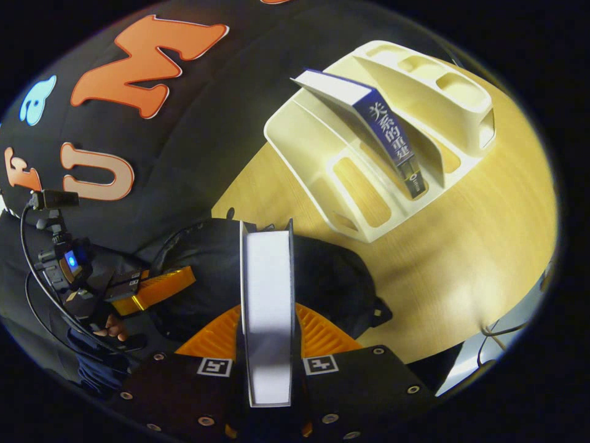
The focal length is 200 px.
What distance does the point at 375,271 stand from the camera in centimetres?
31.6

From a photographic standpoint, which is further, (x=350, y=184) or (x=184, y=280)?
(x=350, y=184)

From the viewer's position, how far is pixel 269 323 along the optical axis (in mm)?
111

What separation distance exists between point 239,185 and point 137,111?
0.472 metres

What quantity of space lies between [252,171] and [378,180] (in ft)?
1.481

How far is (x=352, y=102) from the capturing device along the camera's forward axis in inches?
5.11

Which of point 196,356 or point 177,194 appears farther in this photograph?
point 177,194

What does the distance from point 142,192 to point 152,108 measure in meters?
0.387

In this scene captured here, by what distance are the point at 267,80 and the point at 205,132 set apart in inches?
10.10

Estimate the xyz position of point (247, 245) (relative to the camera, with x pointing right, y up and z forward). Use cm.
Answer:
(-3.2, -1.9, 13.0)

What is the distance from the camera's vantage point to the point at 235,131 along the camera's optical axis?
54.4 cm

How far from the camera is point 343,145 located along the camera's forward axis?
15.93 inches

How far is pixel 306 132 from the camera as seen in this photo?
355 mm

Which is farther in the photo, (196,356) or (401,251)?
(401,251)

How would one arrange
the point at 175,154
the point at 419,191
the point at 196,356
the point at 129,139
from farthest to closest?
the point at 175,154
the point at 129,139
the point at 419,191
the point at 196,356

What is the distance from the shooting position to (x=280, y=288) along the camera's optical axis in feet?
0.397

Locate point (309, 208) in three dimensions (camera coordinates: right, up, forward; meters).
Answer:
(0.033, 0.034, 0.444)

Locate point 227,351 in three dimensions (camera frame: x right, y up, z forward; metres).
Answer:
(-0.030, -0.074, 0.075)

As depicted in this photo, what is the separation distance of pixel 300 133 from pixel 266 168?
0.888ft

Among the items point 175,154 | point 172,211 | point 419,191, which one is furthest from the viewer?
point 172,211

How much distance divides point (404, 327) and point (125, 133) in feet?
2.706

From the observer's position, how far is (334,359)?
2.59 inches

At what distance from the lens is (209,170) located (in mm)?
642
